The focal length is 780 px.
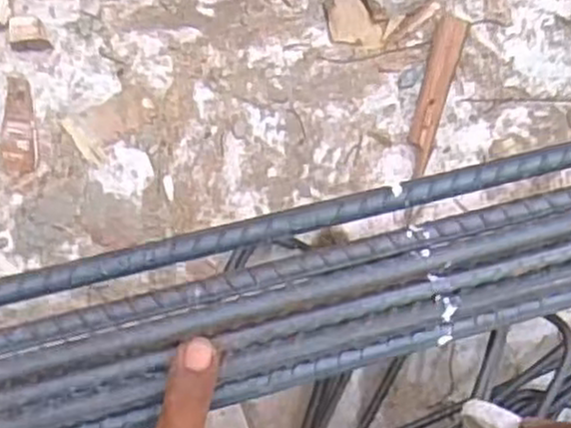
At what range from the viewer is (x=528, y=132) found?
535 mm

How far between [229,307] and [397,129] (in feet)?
0.856

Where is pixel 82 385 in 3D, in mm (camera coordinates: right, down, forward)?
(-80, 68, 317)

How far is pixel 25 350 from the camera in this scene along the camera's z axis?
1.023 feet

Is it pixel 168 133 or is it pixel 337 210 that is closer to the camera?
pixel 337 210

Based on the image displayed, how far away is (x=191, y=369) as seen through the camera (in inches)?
11.98

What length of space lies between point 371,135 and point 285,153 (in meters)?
0.061

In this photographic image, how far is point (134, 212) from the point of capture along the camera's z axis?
1.723ft

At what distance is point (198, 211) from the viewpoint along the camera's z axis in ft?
1.730

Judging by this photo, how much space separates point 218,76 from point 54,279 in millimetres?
253

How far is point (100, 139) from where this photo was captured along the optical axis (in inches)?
20.72

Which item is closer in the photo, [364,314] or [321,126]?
[364,314]

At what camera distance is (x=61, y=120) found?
1.730ft

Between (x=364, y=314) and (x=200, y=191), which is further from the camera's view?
(x=200, y=191)

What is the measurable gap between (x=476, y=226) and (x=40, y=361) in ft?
0.600

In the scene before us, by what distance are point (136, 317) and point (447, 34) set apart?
1.055ft

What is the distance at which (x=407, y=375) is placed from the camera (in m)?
0.519

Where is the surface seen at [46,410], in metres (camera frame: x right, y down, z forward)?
(-0.094, 0.077, 0.314)

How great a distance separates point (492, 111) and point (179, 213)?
22.5cm

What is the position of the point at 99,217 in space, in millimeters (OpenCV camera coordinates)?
(-121, 3, 523)

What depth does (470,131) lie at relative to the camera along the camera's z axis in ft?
1.755
